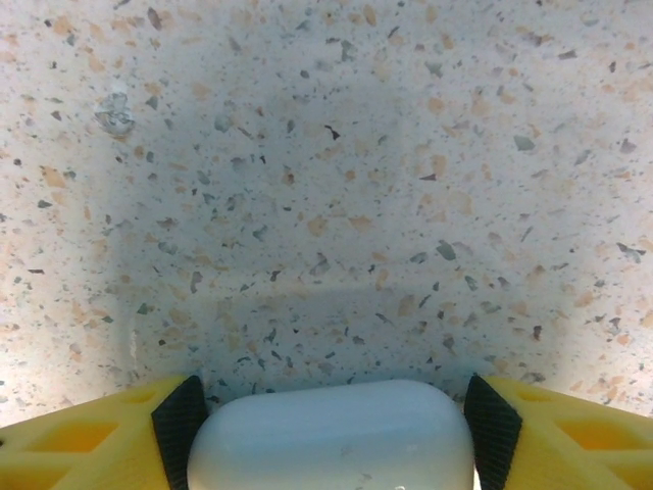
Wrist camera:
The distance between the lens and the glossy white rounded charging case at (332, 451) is 77 mm.
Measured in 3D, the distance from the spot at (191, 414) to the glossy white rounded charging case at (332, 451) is 32 mm.
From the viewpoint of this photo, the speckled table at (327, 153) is 80 mm away.
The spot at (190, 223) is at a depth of 84 mm.
